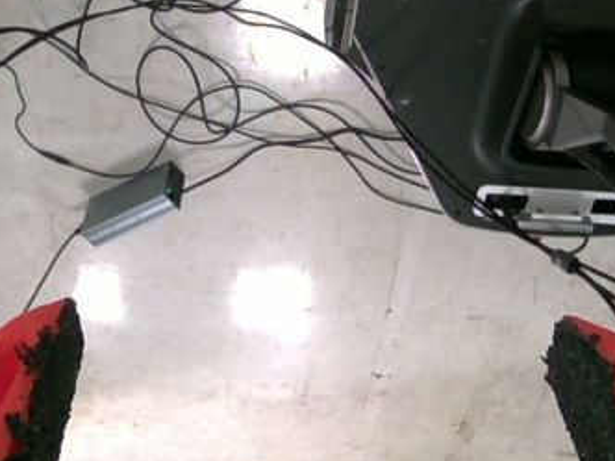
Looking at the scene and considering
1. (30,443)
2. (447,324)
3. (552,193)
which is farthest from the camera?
(447,324)

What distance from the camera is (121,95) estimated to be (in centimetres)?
126.8

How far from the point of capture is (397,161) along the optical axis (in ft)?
4.577

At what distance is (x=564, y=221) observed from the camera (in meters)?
1.042

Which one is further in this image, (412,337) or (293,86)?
(412,337)

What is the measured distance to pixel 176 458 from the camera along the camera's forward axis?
2.180 metres

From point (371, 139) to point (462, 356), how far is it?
729 mm

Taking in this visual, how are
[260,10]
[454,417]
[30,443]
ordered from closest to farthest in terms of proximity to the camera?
1. [30,443]
2. [260,10]
3. [454,417]

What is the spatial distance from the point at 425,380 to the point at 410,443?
12.16 inches

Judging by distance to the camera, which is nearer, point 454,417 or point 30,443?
point 30,443

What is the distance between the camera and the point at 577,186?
0.999m

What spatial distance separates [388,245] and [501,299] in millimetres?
323

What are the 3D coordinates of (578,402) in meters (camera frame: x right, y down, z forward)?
(0.034, 0.022, 0.096)

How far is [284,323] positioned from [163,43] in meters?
0.783

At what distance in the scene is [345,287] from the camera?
1.651 meters

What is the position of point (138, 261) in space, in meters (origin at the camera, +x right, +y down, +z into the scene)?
(-0.374, 0.068, 1.576)

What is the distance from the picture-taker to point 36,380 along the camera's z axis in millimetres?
80

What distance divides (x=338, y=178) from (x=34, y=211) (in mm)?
632

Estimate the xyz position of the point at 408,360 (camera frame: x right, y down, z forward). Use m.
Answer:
(0.246, 0.317, 1.845)

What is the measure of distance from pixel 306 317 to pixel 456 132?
861 mm

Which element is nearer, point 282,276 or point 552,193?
point 552,193

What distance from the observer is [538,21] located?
0.876 meters

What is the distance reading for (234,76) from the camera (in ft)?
4.087
